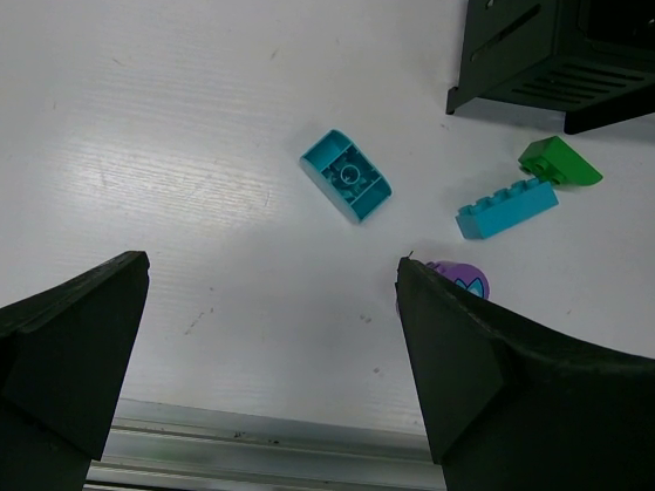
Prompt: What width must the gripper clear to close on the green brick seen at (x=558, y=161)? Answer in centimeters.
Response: It measures about 2.6cm.

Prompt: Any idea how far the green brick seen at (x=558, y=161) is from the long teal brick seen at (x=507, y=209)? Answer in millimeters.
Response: 52mm or so.

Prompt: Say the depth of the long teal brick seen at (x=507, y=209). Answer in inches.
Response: Approximately 13.0in.

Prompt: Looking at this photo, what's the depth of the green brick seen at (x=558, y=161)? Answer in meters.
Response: 0.333m.

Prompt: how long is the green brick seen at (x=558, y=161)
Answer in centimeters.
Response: Somewhere around 4.5cm.

